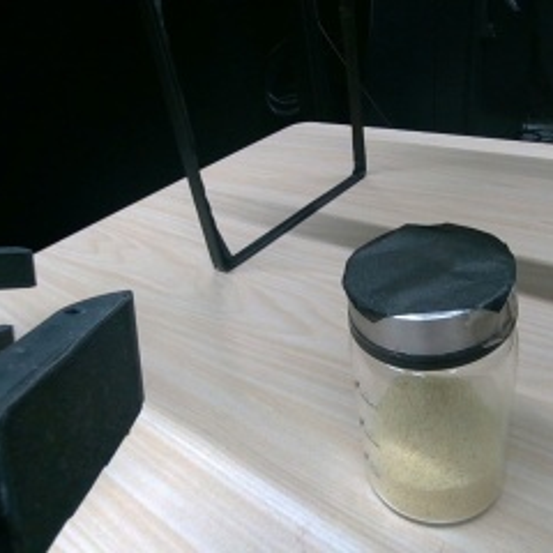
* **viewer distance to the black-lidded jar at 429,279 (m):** 0.153
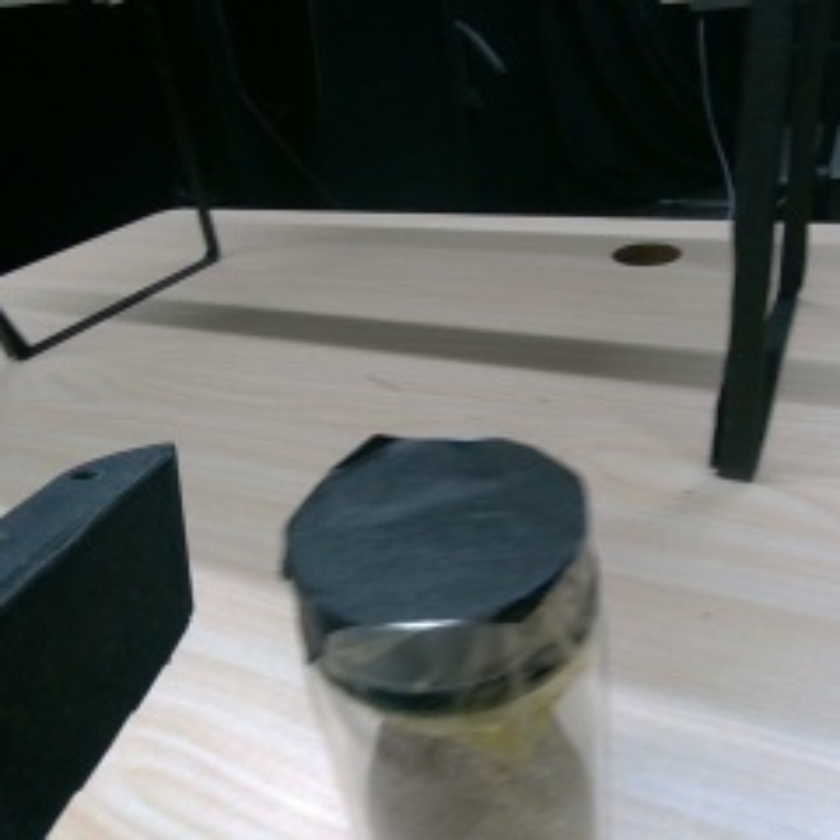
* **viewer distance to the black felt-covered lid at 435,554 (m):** 0.127
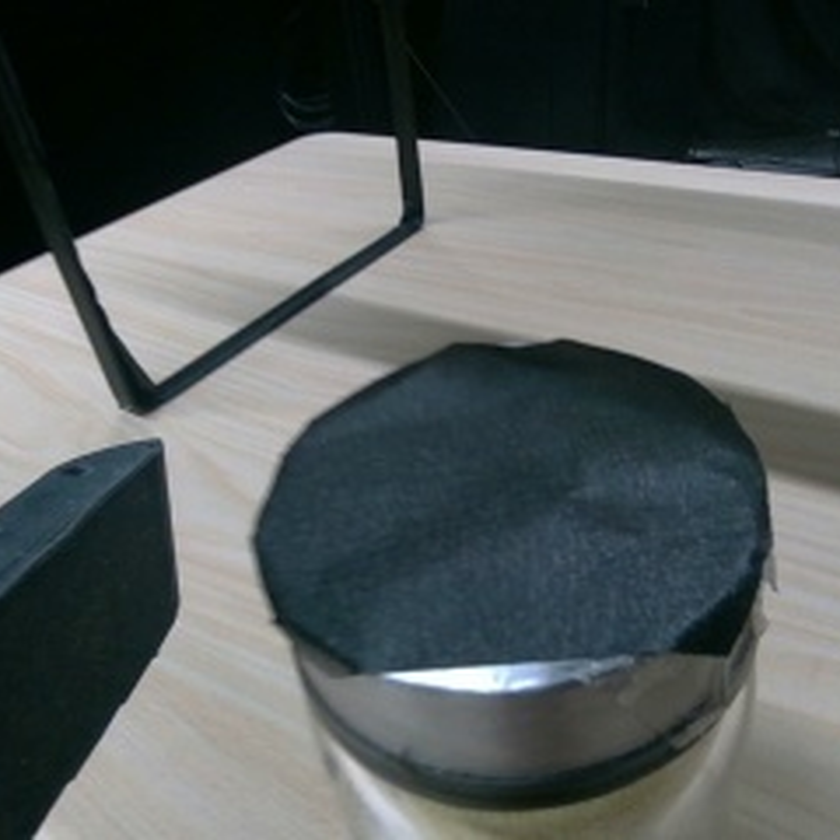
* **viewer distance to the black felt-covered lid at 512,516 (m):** 0.076
